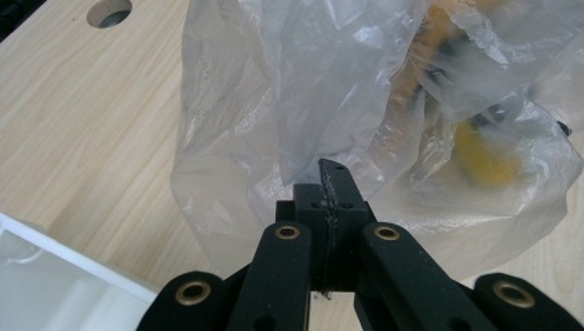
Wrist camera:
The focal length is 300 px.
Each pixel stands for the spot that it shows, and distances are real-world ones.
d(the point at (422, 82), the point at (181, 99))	20.0 centimeters.
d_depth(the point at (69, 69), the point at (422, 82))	14.1 centimeters.
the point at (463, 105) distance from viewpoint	14.4 centimeters.
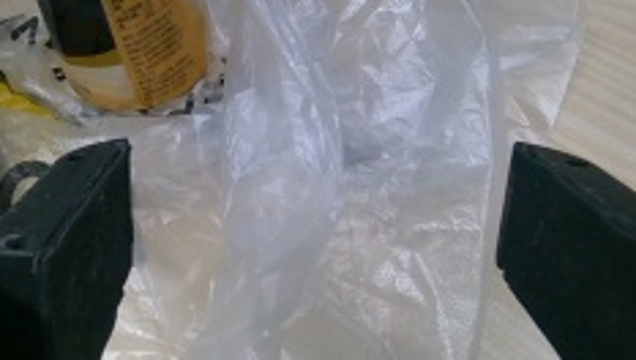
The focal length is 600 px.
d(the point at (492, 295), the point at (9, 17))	22.6 centimeters.
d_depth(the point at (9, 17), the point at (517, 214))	14.7 centimeters.
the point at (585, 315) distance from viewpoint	8.5 centimeters.
